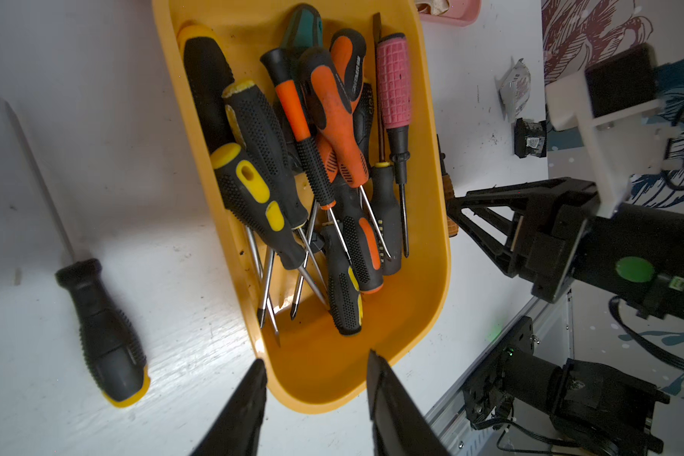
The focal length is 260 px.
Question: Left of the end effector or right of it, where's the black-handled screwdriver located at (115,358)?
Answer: left

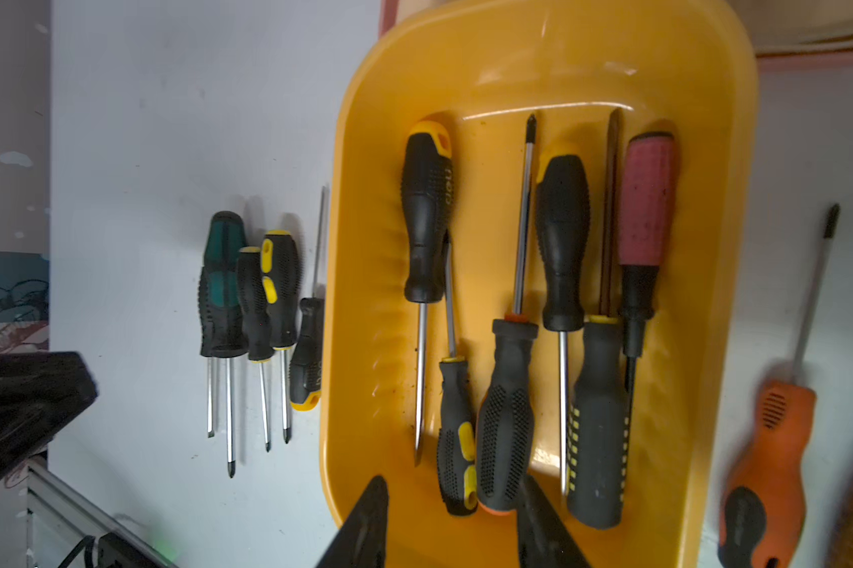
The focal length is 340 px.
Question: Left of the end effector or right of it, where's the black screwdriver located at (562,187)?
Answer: right

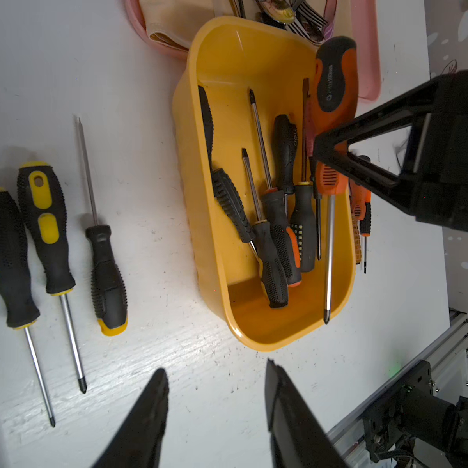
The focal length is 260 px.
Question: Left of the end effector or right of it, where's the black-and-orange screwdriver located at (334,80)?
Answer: right

